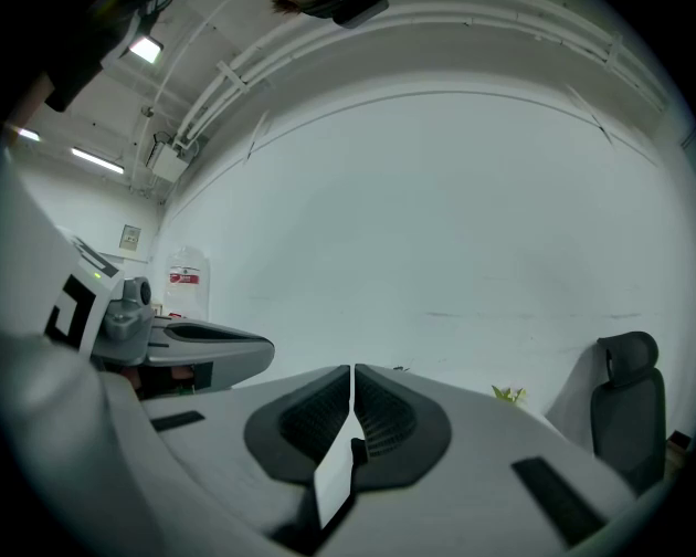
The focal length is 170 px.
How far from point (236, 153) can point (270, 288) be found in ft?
5.12

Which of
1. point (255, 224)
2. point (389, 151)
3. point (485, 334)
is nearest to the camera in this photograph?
point (485, 334)

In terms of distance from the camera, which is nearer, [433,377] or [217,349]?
[217,349]

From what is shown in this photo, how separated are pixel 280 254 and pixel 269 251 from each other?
0.273 feet

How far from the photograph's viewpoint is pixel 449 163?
1.576ft

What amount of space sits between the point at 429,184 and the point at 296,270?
59.9cm

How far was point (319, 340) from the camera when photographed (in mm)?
571

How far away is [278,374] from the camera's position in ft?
2.05

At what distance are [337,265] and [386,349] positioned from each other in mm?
325

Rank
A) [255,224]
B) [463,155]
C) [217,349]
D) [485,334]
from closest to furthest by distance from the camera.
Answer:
[217,349]
[485,334]
[463,155]
[255,224]

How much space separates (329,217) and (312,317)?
0.40 meters

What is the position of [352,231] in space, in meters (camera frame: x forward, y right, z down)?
(0.587, 0.018, -0.170)

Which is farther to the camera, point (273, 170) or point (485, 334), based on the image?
point (273, 170)

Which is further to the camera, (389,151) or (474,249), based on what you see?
(389,151)

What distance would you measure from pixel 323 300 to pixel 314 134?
0.97 m

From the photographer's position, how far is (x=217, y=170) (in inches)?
53.46

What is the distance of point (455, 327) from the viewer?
408 millimetres

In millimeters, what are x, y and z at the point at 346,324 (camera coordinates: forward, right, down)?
(541, -6, 153)

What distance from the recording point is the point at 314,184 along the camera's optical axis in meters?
0.71

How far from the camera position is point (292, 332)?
2.049 ft

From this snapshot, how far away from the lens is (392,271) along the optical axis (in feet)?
1.67

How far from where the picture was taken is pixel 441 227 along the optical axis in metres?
0.47

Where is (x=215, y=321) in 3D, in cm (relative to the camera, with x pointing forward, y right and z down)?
(87.6, -83.2, 26.7)
